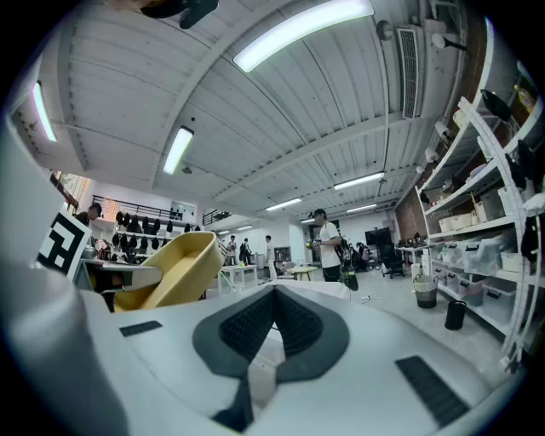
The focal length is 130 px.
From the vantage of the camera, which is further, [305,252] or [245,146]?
[305,252]

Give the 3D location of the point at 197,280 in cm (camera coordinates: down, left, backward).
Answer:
(7.2, 9.3, -13.4)

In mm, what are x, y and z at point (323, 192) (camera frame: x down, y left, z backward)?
(-938, -1631, -4070)

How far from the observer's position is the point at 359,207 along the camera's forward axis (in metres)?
4.758

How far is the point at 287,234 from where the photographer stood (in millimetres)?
5531

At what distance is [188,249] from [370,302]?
117.33 inches

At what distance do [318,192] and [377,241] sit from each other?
12.739 ft

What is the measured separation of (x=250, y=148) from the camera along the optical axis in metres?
2.203

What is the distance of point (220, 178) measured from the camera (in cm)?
307.9

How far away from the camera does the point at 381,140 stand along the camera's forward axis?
184.7 centimetres

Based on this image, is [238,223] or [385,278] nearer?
[385,278]

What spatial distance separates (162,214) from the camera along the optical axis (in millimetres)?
6732

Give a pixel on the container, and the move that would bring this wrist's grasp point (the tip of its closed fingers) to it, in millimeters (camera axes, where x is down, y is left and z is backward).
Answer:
[167,273], offset (38, 177, -68)

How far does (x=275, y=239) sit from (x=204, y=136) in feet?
15.614

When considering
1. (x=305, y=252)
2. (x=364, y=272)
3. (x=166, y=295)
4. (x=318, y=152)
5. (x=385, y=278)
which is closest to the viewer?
(x=166, y=295)

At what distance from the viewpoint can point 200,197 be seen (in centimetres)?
381.1

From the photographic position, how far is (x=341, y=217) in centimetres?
578.4

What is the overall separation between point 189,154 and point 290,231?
14.905ft
